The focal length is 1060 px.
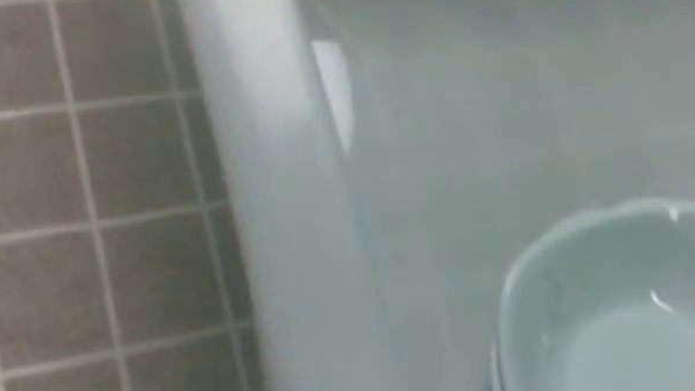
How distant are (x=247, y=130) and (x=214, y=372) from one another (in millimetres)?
138

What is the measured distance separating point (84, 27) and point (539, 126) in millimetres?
175

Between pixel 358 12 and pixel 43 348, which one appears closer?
pixel 43 348

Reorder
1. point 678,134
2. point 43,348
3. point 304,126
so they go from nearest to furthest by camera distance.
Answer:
point 304,126 < point 43,348 < point 678,134

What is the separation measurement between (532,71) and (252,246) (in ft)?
0.726

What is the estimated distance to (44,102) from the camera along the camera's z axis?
0.402 meters

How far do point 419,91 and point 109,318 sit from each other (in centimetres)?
14.5

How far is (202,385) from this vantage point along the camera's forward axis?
36.5cm

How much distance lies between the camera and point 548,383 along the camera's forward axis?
0.340 metres

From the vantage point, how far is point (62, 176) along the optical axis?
1.283ft

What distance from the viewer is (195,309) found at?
37.5cm

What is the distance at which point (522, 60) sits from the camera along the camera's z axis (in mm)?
435

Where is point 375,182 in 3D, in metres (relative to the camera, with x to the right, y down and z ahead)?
(0.011, -0.005, 0.403)

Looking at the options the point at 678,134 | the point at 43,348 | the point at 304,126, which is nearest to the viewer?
the point at 304,126

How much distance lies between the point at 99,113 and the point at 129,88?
1.5cm

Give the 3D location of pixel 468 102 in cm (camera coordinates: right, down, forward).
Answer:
(4.8, -3.7, 42.4)

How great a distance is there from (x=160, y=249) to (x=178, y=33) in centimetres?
8.7

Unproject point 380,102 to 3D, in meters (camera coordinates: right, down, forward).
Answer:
(0.013, -0.036, 0.418)

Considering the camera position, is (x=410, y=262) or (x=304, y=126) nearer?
(x=304, y=126)

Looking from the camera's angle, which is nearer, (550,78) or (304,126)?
(304,126)

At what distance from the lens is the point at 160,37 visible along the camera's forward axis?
41.7cm

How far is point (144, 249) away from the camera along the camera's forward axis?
383 millimetres

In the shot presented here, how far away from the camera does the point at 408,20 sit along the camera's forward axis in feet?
1.429
